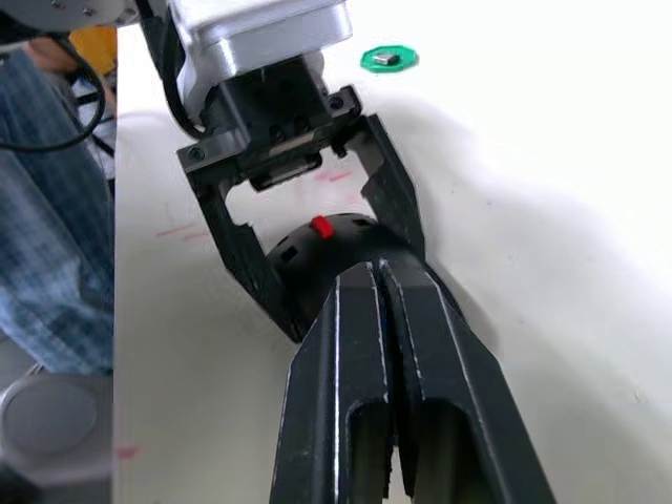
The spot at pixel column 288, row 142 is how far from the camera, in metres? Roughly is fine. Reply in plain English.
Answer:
The spot at pixel column 288, row 142 sits 0.16m from the camera.
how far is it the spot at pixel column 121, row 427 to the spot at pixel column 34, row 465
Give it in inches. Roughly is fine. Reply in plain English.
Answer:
The spot at pixel column 121, row 427 and the spot at pixel column 34, row 465 sit about 7in from each other.
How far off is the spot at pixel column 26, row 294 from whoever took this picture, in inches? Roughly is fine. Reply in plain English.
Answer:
Along the camera's viewing axis, the spot at pixel column 26, row 294 is 26in out.
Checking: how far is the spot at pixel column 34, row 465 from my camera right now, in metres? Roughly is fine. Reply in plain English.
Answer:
The spot at pixel column 34, row 465 is at a depth of 0.27m.
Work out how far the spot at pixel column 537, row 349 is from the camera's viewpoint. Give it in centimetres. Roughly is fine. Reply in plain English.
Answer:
The depth of the spot at pixel column 537, row 349 is 15cm.
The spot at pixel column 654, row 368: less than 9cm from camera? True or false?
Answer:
false
